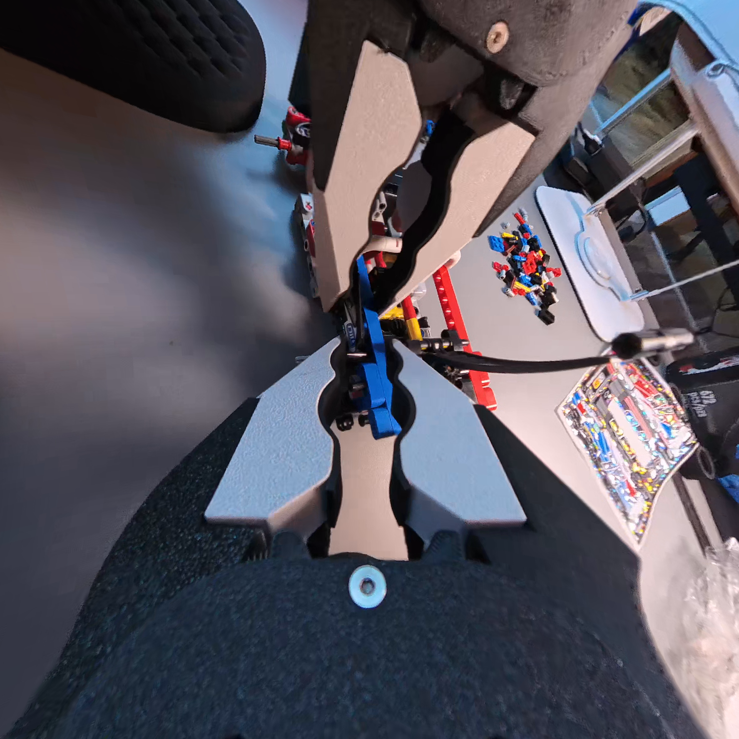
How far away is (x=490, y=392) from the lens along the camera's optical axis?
0.624 feet

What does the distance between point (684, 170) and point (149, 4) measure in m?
1.932

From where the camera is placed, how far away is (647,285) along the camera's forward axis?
250.3 cm

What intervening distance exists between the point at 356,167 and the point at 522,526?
0.116 meters

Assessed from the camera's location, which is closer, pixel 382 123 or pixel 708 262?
pixel 382 123

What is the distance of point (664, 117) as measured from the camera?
145.07 inches

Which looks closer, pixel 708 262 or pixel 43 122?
pixel 43 122

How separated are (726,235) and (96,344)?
1.967 metres

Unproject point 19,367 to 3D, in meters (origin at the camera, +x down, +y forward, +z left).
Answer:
(-0.001, 0.130, 0.147)

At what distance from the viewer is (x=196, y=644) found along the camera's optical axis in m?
0.043

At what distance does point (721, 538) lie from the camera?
1.308ft

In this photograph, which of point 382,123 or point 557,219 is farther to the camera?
point 557,219

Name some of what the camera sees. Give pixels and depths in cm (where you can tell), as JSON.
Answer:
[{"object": "white tray", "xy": [576, 261], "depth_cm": 40.8}, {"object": "colourful printed sheet", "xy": [624, 435], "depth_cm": 35.1}, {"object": "black cable", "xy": [520, 363]}]

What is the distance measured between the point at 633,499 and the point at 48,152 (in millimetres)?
531

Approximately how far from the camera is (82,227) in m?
0.155

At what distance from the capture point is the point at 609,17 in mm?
88

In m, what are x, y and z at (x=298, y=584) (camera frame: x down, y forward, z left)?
(0.034, 0.050, 0.011)

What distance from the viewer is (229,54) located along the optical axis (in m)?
0.208
